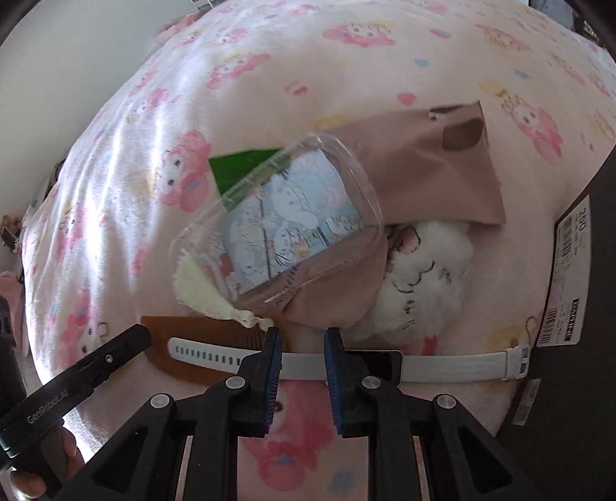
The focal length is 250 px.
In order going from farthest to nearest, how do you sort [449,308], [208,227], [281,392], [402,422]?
[208,227], [281,392], [449,308], [402,422]

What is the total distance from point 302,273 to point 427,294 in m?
0.07

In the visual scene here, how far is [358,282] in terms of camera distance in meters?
0.12

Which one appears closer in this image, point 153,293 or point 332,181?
point 332,181

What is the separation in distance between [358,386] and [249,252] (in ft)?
0.32

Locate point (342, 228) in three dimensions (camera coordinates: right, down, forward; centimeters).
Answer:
(1.7, -1.1, 12.3)

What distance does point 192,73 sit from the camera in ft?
0.90

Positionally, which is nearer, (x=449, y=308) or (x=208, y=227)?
(x=449, y=308)

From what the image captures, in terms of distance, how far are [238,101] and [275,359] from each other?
23.9 centimetres

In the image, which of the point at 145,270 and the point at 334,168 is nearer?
the point at 334,168

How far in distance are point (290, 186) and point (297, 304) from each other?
66mm

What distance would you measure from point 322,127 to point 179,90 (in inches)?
9.43

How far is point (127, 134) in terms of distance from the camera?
25.7 centimetres

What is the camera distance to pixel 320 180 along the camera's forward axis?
12.8 cm

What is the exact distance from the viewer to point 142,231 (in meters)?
0.20

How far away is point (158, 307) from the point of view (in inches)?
6.69

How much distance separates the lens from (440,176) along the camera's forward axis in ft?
0.40

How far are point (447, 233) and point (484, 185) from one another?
0.160 ft

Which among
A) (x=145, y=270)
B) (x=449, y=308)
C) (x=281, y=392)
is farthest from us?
(x=145, y=270)

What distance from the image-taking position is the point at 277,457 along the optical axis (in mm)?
116

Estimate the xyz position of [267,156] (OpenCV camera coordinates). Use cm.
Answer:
(-2.9, -6.9, 17.4)

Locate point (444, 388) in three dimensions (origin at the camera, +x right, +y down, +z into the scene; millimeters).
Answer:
(79, 77, 112)

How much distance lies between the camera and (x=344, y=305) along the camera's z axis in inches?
4.86
